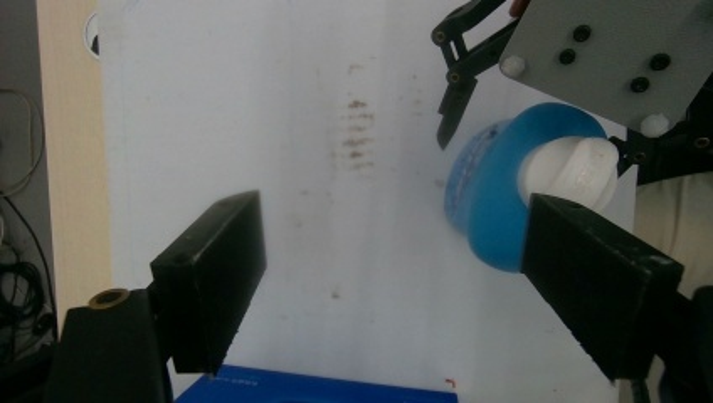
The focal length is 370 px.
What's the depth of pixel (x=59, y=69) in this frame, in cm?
39.4 cm or so.
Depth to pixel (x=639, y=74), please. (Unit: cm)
11.3 cm from the camera.
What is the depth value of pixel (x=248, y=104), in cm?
Pixel (x=248, y=104) sits about 35.0 cm away.
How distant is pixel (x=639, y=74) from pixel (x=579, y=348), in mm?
It's about 294 mm.
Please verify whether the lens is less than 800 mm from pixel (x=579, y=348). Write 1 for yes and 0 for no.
1
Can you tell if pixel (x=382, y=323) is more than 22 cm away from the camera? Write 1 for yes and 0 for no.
1
